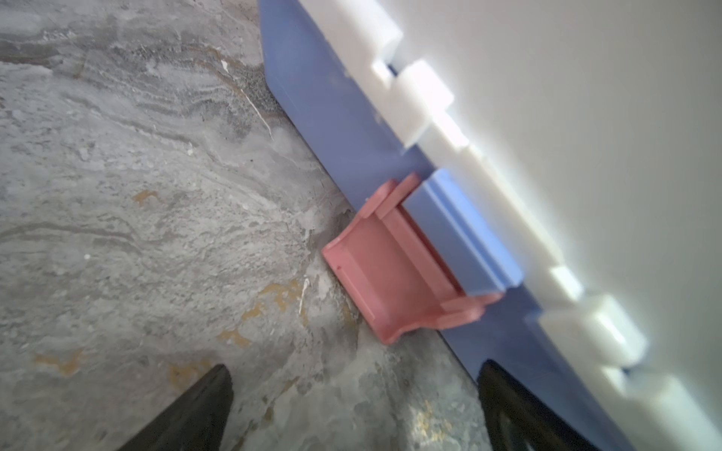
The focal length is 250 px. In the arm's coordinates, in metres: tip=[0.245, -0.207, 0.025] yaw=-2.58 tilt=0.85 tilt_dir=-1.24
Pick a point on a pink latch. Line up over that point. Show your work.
Pink latch: at (402, 287)
Where the gripper would land: (341, 371)
Error right in the image ~ 0.017 m
Error up in the image ~ 0.031 m
Image right, in the arm's axes = (cos(yaw), sin(yaw)) = (cos(-2.58), sin(-2.58)) = (-0.846, -0.533)
Image up, in the arm's axes = (-sin(yaw), cos(yaw)) = (0.533, -0.846)
Move = error right * image right + error up * image up = 0.017 * (-0.846, -0.533) + 0.031 * (0.533, -0.846) = (0.002, -0.035) m
Target = tip + move = (0.245, -0.207) + (0.002, -0.035) = (0.247, -0.242) m
Length of the move = sqrt(0.002**2 + (-0.035)**2) = 0.035 m
Lined up before moving (within 0.02 m)? 0.035 >= 0.02, so no
